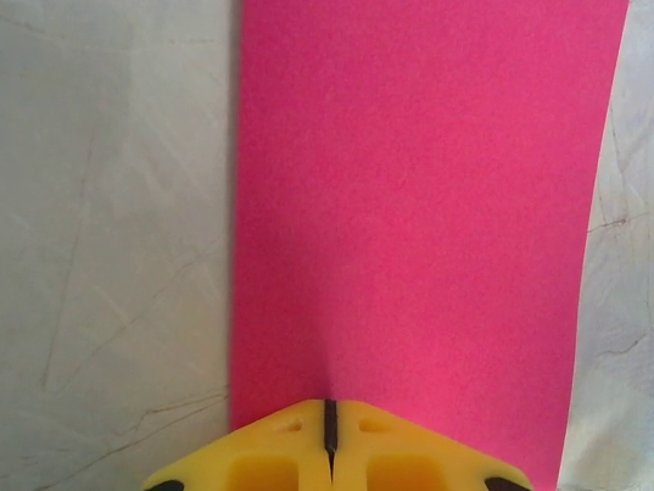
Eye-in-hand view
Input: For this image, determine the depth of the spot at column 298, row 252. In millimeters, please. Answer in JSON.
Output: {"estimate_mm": 80}
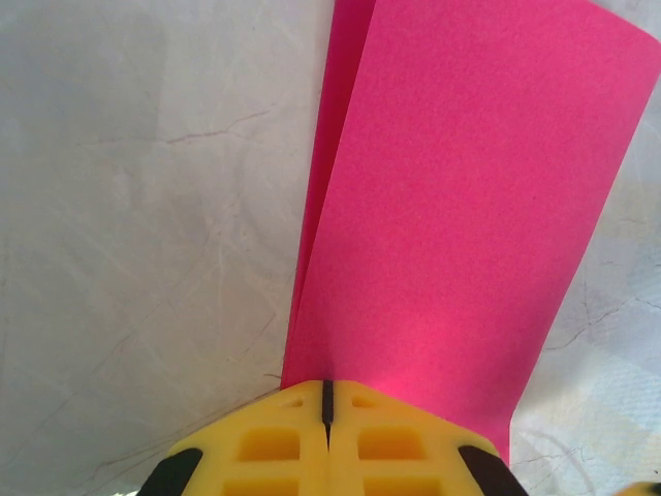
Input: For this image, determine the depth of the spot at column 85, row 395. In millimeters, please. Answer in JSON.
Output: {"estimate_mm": 65}
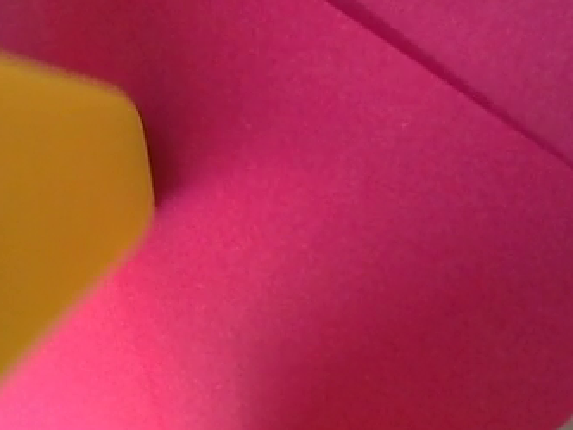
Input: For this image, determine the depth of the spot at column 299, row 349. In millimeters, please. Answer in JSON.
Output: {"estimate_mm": 77}
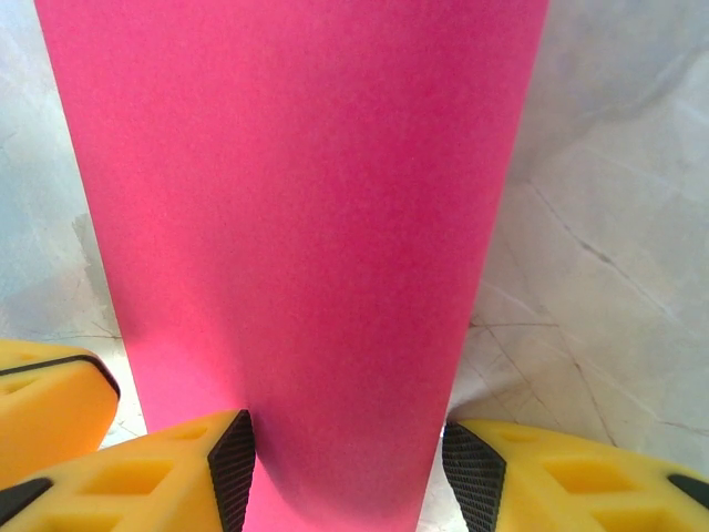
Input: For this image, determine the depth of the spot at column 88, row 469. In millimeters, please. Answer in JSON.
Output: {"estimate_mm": 67}
